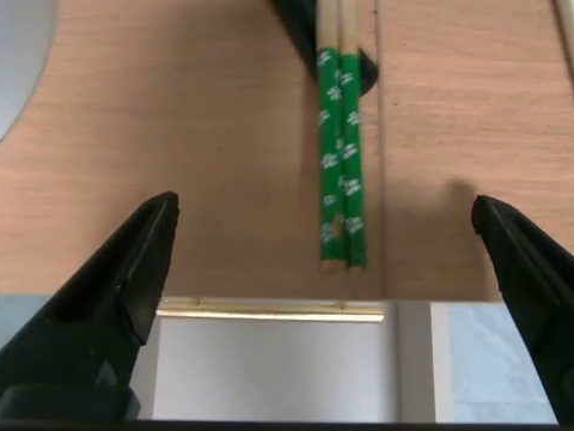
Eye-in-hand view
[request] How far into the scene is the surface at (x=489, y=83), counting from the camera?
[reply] The distance from the camera to the surface at (x=489, y=83) is 7.1 in.
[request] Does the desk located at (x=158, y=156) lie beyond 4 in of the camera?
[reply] Yes.
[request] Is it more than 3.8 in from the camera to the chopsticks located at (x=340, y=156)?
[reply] Yes.
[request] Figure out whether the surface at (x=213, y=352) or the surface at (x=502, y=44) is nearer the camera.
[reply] The surface at (x=502, y=44) and the surface at (x=213, y=352) differ in depth, and the closer of them is the surface at (x=502, y=44).
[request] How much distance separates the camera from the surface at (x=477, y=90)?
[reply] The camera is separated from the surface at (x=477, y=90) by 7.1 in.
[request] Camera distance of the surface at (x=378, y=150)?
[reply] From where the picture was taken, the surface at (x=378, y=150) is about 6.6 in away.
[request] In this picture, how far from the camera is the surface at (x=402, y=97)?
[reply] The distance between the lens and the surface at (x=402, y=97) is 6.9 in.
